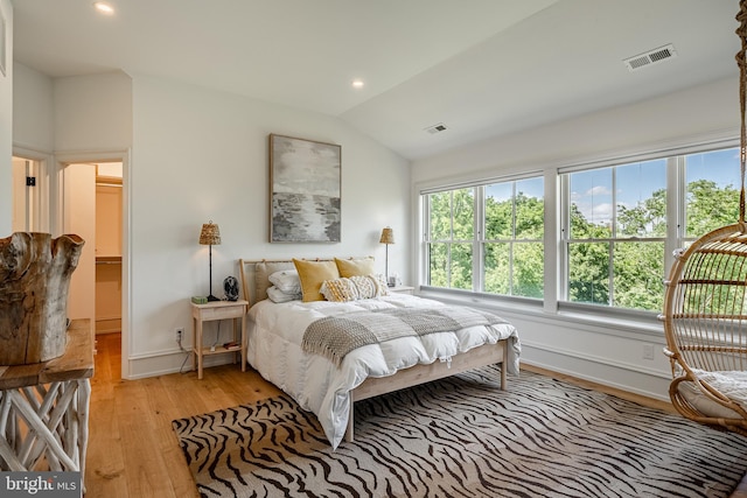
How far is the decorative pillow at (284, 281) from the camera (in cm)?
389.5
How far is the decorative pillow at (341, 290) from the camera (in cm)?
376.4
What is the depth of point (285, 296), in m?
3.834
